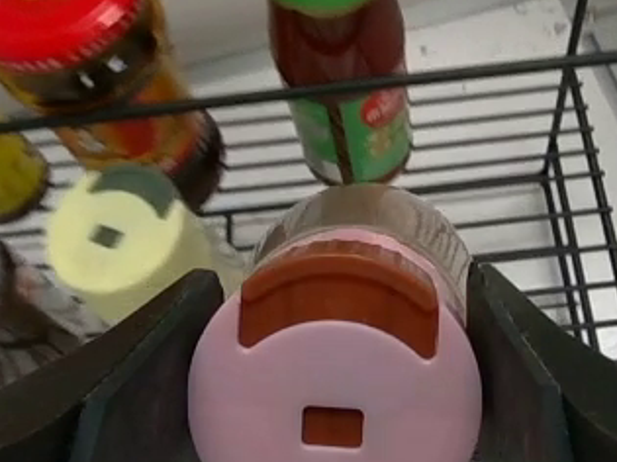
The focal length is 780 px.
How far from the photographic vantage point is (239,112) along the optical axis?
57.9cm

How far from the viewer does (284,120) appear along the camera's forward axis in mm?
569

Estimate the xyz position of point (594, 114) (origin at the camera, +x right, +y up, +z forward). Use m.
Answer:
(0.204, 0.083, 0.533)

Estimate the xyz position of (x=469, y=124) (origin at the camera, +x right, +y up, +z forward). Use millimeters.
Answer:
(115, 76, 545)

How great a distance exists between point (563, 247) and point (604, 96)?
0.129 meters

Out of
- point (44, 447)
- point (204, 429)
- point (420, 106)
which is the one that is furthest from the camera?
point (420, 106)

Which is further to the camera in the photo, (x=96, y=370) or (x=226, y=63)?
(x=226, y=63)

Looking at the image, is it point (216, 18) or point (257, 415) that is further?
point (216, 18)

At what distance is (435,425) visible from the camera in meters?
0.114

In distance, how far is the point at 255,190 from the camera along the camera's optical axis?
1.783 ft

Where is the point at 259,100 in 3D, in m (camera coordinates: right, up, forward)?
(-0.018, 0.048, 0.285)

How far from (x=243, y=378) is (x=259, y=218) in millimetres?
418

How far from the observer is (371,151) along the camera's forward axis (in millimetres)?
333

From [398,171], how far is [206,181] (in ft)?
0.294

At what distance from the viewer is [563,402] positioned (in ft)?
0.271

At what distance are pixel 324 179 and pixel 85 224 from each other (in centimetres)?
12.9

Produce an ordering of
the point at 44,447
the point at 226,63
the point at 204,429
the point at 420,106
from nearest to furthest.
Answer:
the point at 44,447
the point at 204,429
the point at 420,106
the point at 226,63

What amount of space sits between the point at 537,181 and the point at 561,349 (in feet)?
1.430

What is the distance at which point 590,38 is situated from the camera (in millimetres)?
569

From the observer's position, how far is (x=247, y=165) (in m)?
0.555

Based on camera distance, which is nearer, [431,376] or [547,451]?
[547,451]

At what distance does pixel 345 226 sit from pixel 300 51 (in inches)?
6.37

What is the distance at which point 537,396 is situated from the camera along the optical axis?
9.0 cm
